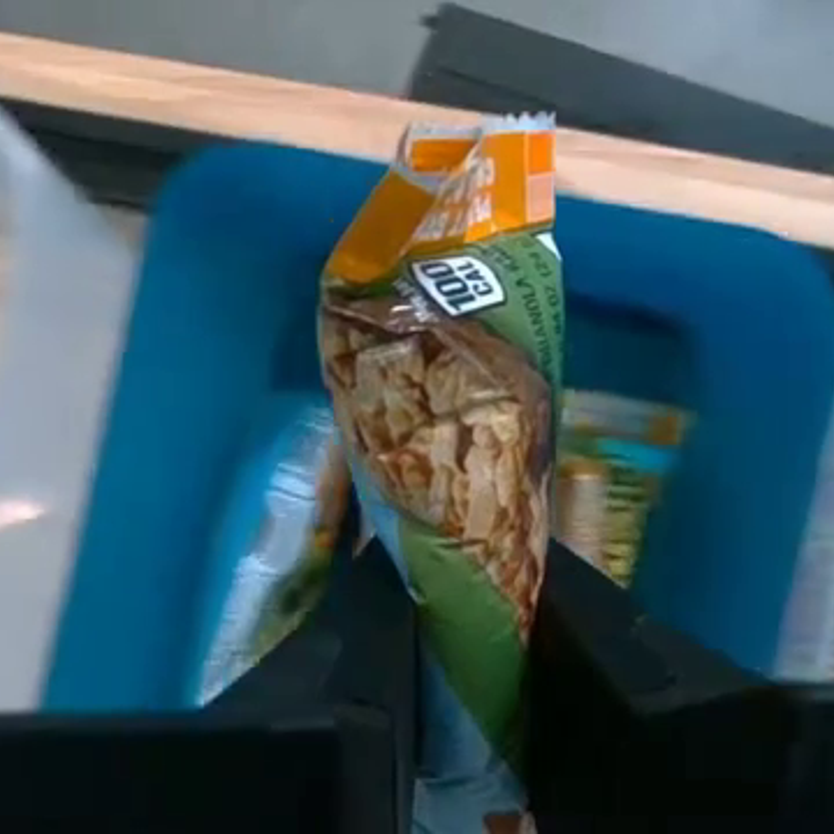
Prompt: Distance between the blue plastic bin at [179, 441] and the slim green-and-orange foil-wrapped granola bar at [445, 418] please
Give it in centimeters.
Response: 10.6 cm

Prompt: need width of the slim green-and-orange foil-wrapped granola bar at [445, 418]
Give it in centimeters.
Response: 2.2 cm

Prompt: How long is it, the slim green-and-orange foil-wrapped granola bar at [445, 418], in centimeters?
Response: 6.0 cm

